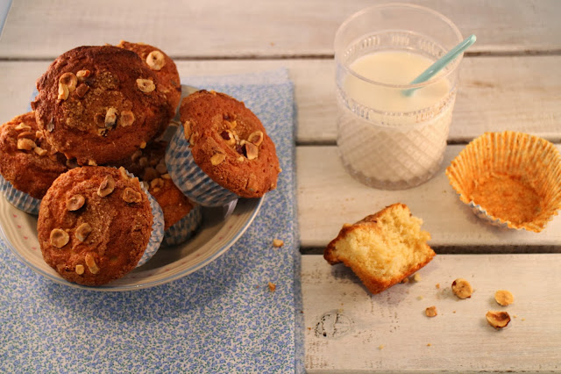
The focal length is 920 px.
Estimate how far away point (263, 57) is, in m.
0.64
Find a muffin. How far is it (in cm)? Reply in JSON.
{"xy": [100, 104], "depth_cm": 47.2}
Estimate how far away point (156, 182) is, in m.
0.50
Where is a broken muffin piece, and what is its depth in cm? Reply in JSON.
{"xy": [382, 248], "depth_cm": 50.0}
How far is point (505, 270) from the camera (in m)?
0.52
